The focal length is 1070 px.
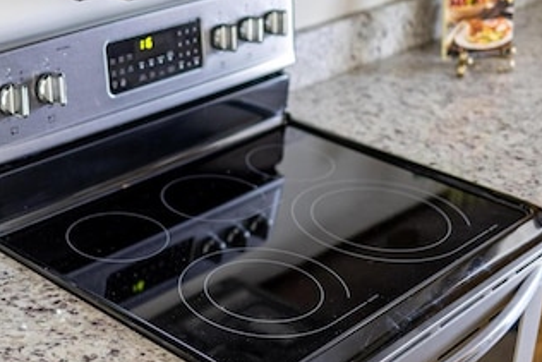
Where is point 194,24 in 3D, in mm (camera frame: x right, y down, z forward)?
(-121, -248, 1686)

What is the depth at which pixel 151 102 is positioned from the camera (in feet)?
5.37

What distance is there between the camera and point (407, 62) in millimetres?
2257

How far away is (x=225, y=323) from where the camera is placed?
1.32 m

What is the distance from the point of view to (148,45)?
1615 mm

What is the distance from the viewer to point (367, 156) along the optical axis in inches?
72.2

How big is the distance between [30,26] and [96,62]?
112 mm

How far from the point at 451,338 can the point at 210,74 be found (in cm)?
58

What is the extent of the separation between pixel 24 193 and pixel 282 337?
44 cm

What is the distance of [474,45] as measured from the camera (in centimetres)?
222

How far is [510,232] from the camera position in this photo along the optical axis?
1.61 metres

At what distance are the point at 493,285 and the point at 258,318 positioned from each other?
373mm

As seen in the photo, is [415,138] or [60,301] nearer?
[60,301]

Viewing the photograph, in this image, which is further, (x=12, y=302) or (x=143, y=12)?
(x=143, y=12)

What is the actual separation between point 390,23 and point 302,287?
97 cm

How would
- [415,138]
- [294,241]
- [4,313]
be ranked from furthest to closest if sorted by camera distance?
[415,138] > [294,241] > [4,313]

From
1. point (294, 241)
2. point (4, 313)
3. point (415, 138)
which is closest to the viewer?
point (4, 313)

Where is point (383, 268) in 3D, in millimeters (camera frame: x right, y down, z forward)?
(153, 120, 1497)

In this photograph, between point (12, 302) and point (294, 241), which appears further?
point (294, 241)

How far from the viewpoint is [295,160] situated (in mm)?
1809

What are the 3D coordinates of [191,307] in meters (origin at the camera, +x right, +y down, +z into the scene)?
(-0.10, 0.16, 1.34)

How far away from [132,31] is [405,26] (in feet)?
2.87

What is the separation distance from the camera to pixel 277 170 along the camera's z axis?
1.77 m
